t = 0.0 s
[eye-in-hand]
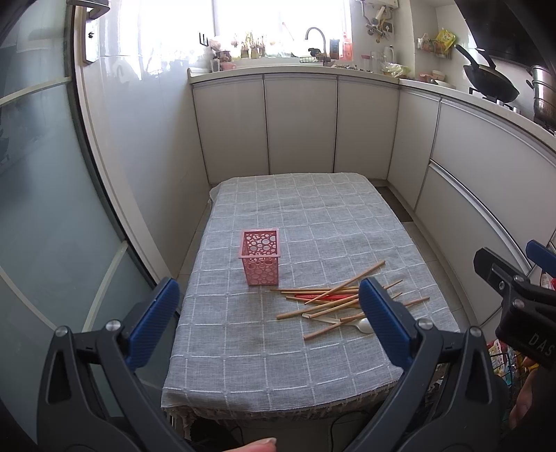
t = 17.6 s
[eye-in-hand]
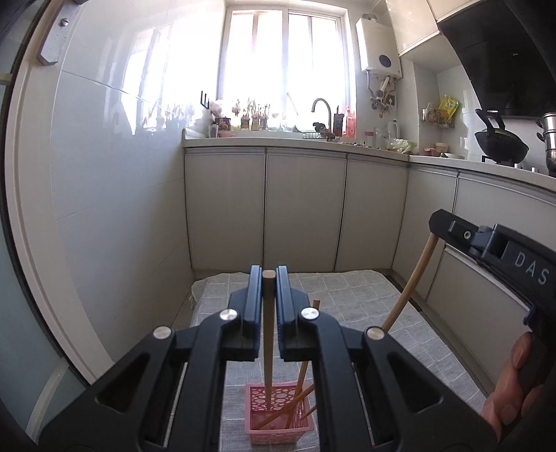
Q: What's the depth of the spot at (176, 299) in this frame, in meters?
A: I'd say 0.769 meters.
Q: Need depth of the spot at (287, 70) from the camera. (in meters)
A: About 1.343 meters from the camera.
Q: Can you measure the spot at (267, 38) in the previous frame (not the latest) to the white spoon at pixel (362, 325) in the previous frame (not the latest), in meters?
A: It comes to 1.524 meters.
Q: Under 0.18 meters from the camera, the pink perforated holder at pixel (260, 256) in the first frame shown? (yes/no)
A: No.
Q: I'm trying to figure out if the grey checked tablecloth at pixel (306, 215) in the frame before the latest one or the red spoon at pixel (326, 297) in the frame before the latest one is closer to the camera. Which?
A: It's the red spoon.
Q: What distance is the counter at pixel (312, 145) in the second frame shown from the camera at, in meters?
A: About 0.903 meters.
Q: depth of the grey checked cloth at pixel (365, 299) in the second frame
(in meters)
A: The depth is 0.511 meters.
